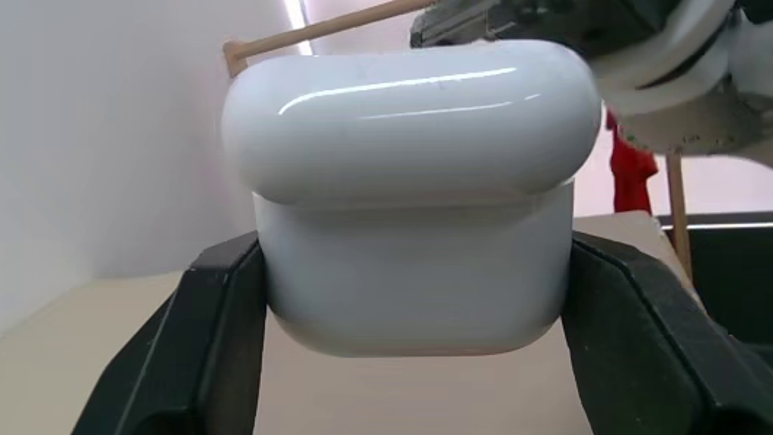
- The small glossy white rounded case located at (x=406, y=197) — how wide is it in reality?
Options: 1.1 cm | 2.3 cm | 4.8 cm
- 4.8 cm
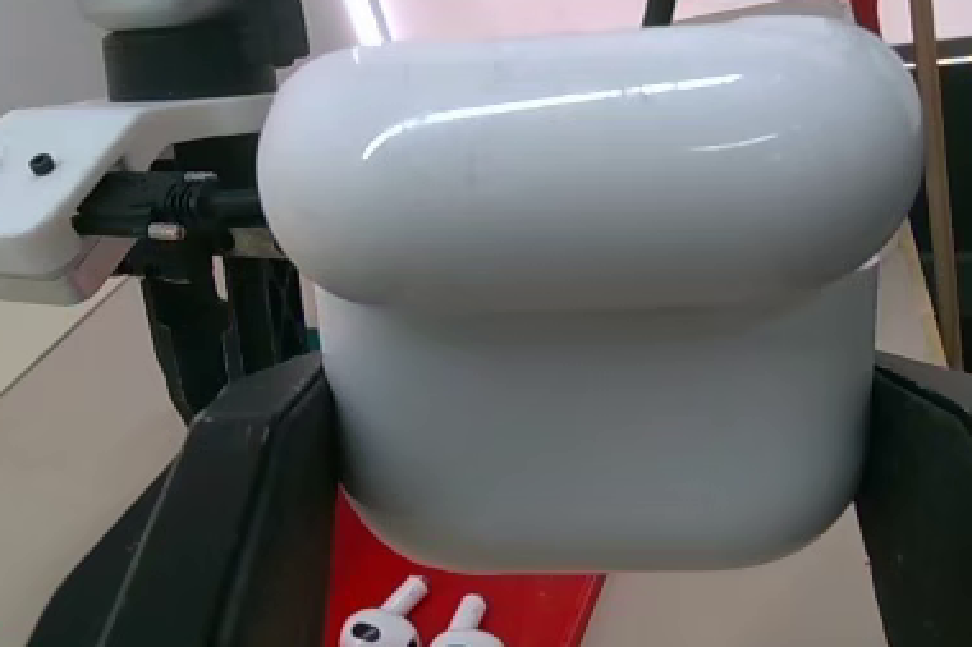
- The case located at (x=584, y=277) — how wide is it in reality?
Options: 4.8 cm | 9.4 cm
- 4.8 cm
